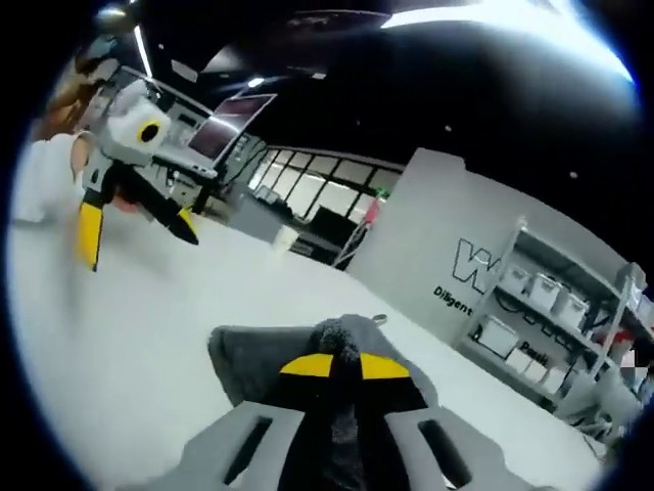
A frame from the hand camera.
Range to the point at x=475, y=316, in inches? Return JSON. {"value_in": 59.7}
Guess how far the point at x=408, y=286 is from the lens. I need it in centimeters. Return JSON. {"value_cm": 253.3}
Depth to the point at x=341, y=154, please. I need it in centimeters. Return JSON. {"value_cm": 448.9}
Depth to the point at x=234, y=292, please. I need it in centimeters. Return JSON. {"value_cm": 30.0}
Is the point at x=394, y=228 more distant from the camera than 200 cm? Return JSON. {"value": true}
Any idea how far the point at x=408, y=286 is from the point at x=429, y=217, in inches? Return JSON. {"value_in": 36.2}
